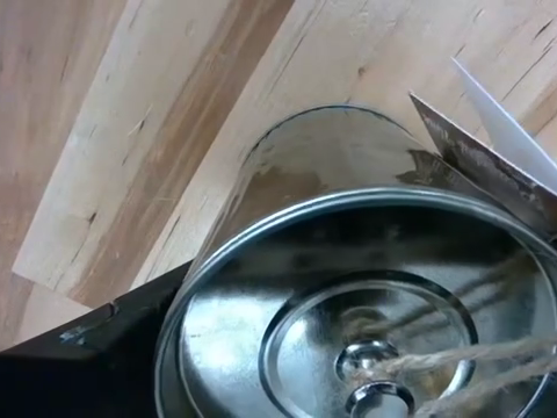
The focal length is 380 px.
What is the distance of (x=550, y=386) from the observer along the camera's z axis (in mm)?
72

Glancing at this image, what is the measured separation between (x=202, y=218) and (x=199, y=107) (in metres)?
0.042

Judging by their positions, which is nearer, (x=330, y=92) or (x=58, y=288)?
(x=330, y=92)

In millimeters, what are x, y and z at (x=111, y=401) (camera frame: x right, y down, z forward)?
(-27, 31, 64)

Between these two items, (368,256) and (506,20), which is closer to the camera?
(368,256)

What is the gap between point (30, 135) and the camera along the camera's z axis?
141 millimetres

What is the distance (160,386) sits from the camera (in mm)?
77

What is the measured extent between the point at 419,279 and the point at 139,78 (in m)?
0.112

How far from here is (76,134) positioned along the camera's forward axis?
0.140 meters

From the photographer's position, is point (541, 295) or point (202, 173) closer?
point (541, 295)

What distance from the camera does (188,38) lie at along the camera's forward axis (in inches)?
4.94

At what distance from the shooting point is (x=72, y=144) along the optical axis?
5.56 inches

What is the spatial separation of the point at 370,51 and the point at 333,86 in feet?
0.054

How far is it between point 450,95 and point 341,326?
0.098m

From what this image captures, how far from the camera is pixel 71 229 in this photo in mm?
154

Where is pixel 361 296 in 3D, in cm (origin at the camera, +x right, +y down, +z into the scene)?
(1.5, 1.6, 6.8)

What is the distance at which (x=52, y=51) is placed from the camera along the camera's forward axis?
12.9 centimetres
